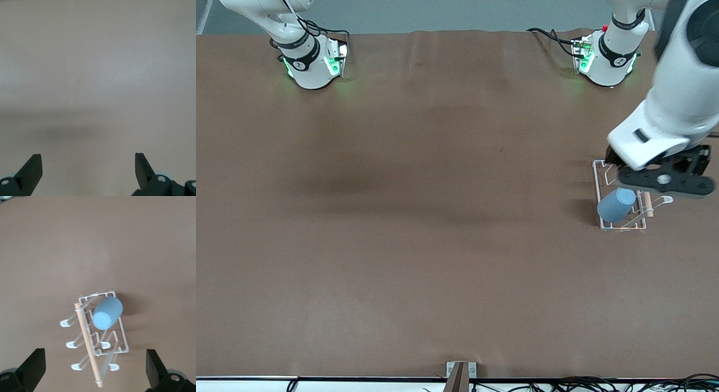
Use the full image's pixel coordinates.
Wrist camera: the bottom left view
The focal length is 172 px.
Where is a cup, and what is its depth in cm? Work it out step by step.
Pixel: (108, 312)
Endpoints: (96, 306), (117, 320)
Size in the image = √((117 - 96)² + (320 - 306)²) = 25 px
Physical size ≈ 7.0 cm
Distance from the camera = focal length × physical size / size in the image = 172 × 7.0 / 25 = 48.2 cm
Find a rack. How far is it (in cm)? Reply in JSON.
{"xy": [121, 339], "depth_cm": 62.0}
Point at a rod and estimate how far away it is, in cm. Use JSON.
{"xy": [88, 341], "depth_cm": 45.9}
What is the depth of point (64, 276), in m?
0.622
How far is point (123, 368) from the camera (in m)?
0.647
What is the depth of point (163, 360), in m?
0.601
